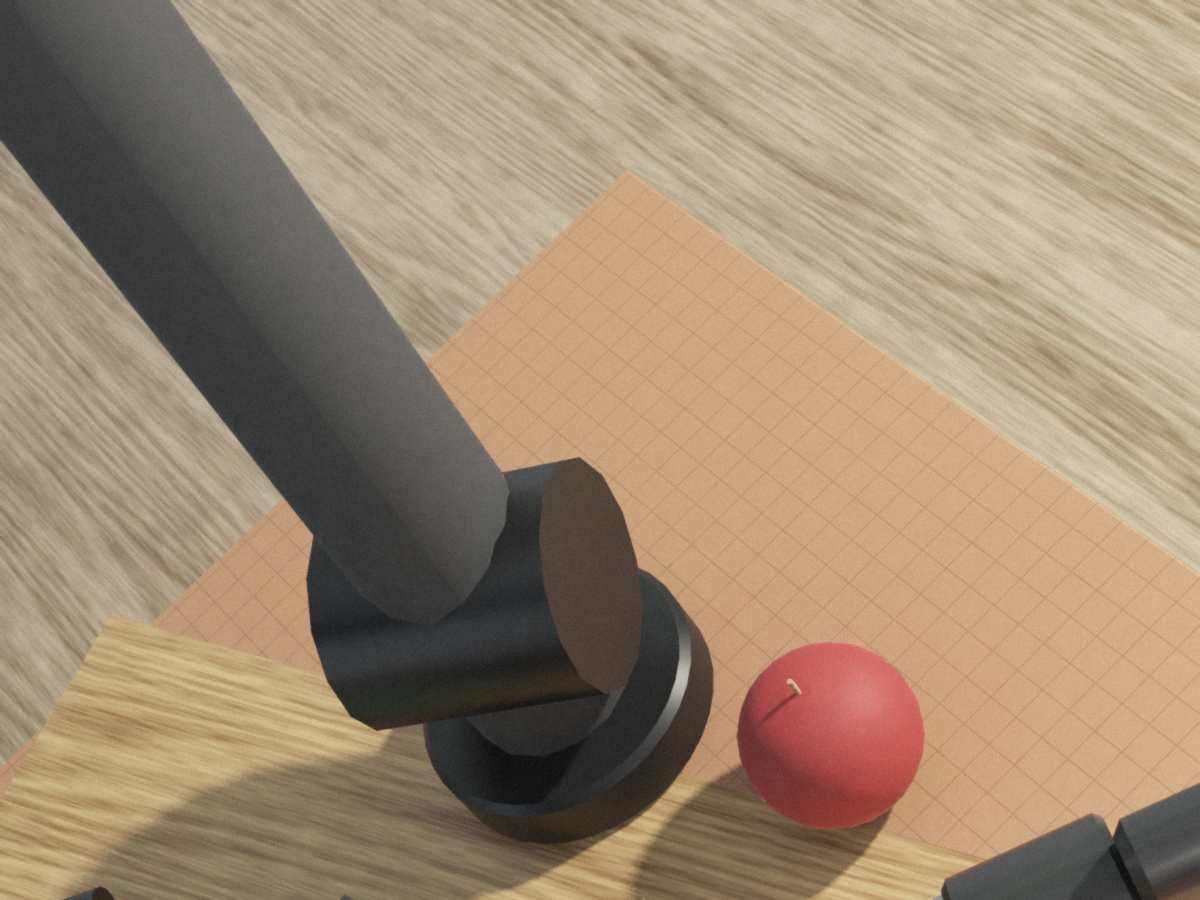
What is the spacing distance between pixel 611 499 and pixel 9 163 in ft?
5.576

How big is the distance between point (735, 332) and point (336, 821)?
320mm

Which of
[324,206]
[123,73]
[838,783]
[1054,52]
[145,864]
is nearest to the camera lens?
[123,73]

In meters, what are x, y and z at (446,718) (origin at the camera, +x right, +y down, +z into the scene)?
(-0.069, 0.121, 1.306)

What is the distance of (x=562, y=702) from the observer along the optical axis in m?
1.317

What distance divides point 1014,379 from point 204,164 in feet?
3.909

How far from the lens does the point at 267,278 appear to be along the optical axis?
3.687 ft

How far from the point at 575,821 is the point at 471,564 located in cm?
15.5

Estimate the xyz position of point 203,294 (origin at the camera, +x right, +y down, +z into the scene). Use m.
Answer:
(-0.152, -0.060, 1.118)

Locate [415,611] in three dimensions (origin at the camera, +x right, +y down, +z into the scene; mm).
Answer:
(-80, 70, 1256)

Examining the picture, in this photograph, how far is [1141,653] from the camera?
50.29 inches

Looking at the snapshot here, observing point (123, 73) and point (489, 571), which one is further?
point (489, 571)

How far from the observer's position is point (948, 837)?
1267 millimetres

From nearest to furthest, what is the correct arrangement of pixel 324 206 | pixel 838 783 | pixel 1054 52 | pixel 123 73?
pixel 123 73, pixel 838 783, pixel 1054 52, pixel 324 206

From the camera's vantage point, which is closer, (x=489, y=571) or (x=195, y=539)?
(x=489, y=571)

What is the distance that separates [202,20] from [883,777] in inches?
71.21

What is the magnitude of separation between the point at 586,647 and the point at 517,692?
0.037m

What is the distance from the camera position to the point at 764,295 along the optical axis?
1.496 m

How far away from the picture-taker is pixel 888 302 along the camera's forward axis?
2.283m

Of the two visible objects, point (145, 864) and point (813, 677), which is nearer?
point (813, 677)

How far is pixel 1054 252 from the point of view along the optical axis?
2.239 metres

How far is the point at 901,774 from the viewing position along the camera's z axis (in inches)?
49.25

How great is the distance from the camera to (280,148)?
2716 millimetres
